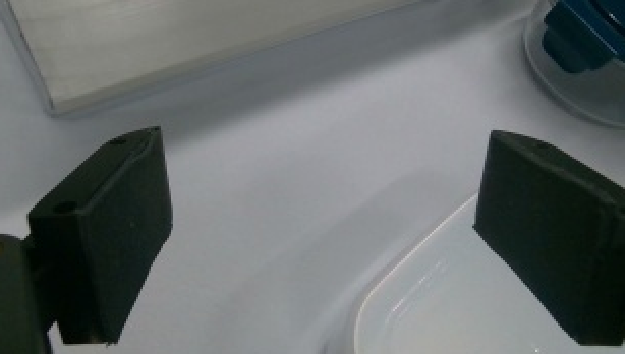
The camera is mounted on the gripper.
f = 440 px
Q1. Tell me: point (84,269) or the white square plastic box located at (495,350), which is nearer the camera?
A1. Point (84,269)

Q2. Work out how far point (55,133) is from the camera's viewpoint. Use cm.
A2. 24.1 cm

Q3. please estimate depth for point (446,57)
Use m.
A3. 0.335 m

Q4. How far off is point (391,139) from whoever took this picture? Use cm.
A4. 28.7 cm

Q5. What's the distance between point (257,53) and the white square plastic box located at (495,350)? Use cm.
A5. 22.9 cm

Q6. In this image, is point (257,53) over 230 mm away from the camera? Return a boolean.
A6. True

